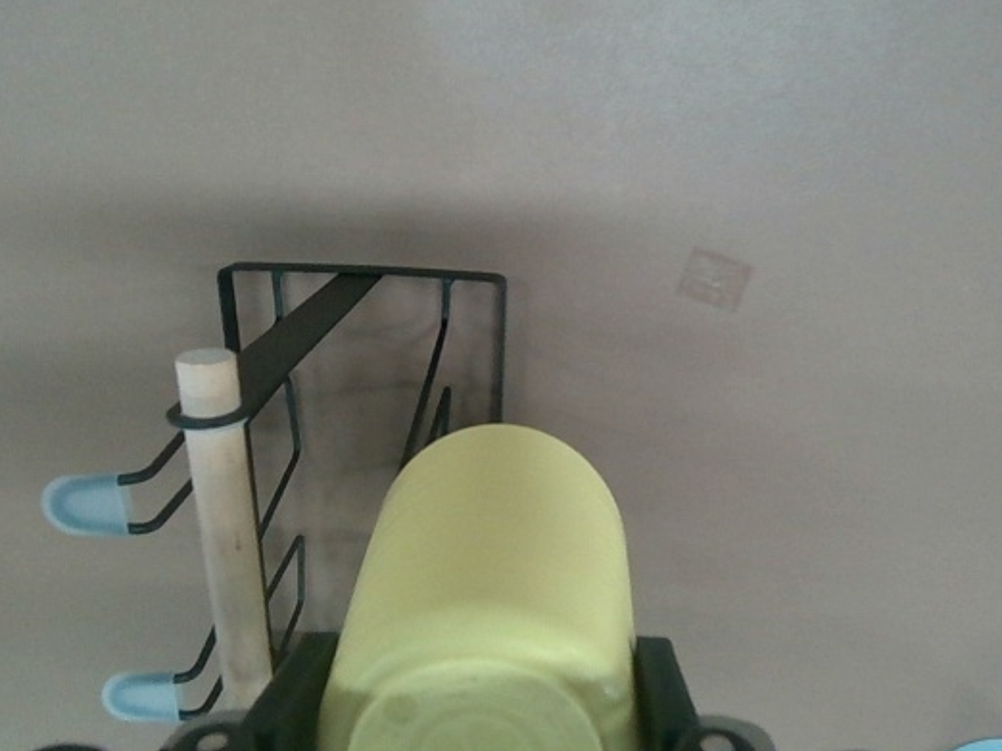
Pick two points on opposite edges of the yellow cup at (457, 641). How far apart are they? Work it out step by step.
Actual size ≈ 5.3 cm
Endpoints: (342, 641), (632, 641)
Size in the image = 632 - 342 = 290 px
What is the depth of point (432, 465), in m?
0.178
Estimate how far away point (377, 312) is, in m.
0.350
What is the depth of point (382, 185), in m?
0.330
